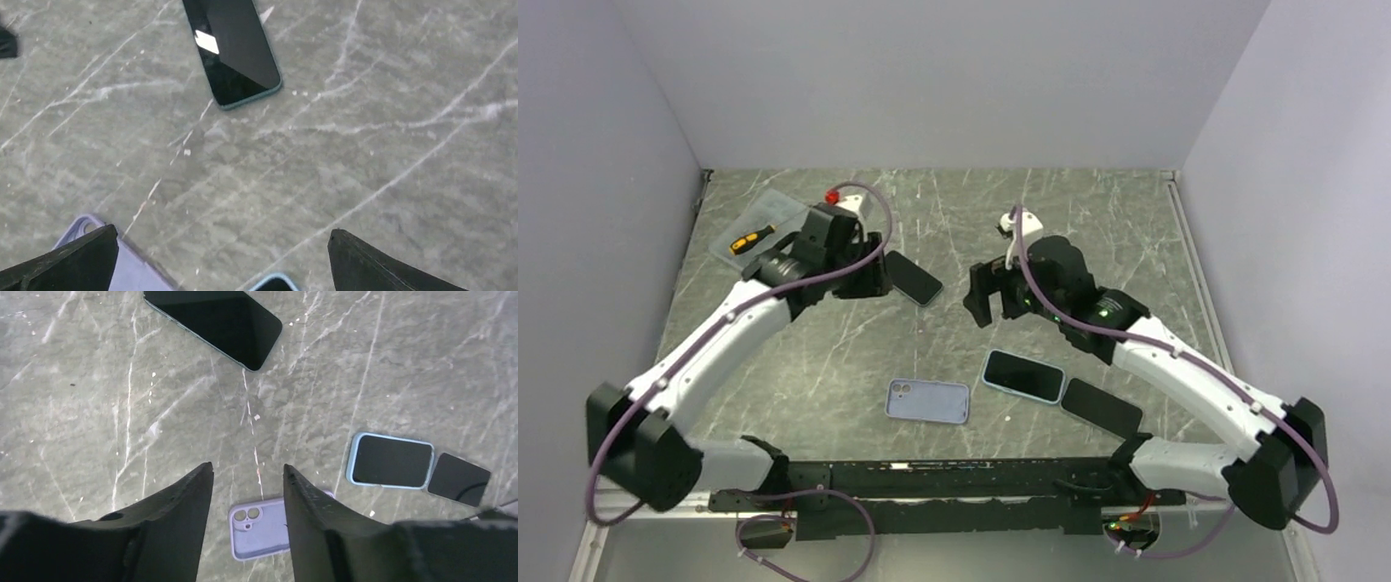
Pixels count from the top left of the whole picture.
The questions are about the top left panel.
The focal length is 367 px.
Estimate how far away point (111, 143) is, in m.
0.390
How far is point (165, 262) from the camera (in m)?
0.359
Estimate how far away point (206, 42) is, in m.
0.384
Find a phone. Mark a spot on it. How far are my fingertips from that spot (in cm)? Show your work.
Where the fingertips would meet: pixel (221, 235), depth ≈ 14.9 cm
Phone: pixel (229, 44), depth ≈ 37.8 cm
Ahead = object depth - fingertip depth = 37.8 - 14.9 = 22.9 cm
Right of the fingertips ≈ 0.0 cm
Down from the fingertips ≈ -16.9 cm
Distance = sqrt(ahead^2 + right^2 + down^2) = sqrt(22.9^2 + 0.0^2 + (-16.9)^2) = 28.5 cm
